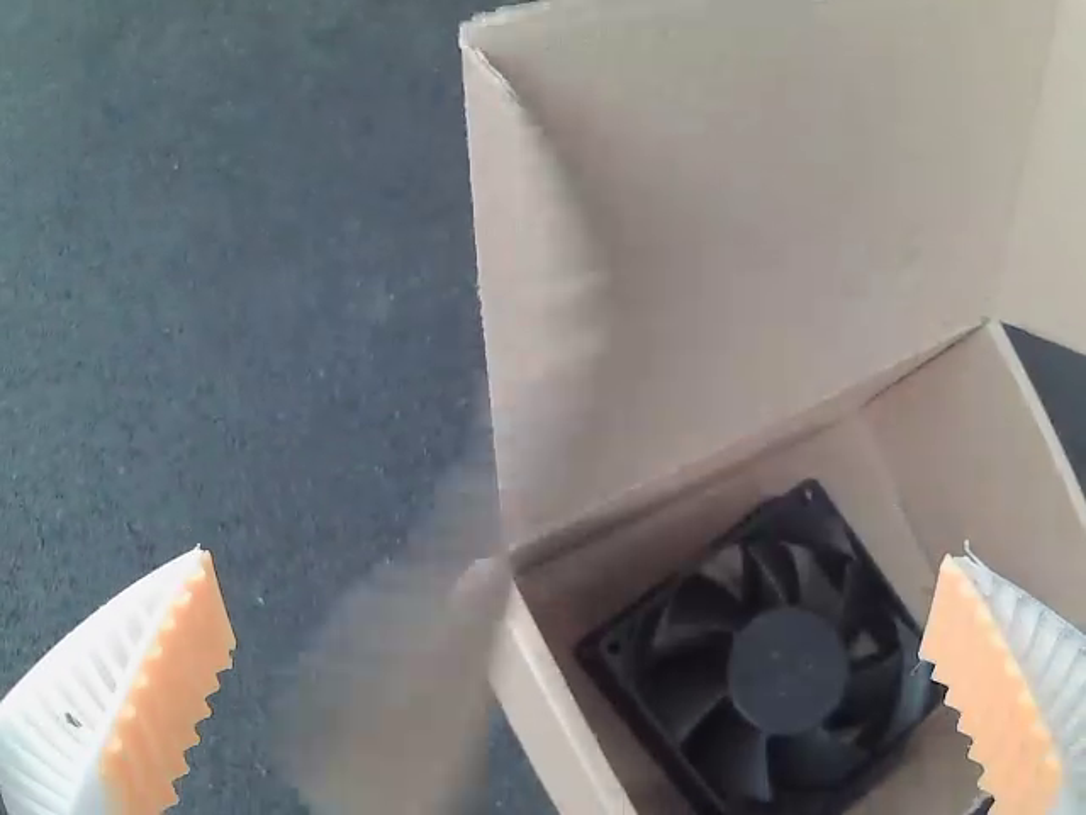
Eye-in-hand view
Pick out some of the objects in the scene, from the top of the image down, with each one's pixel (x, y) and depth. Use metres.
- cardboard box: [732, 255], 0.189 m
- black cooling fan: [783, 673], 0.277 m

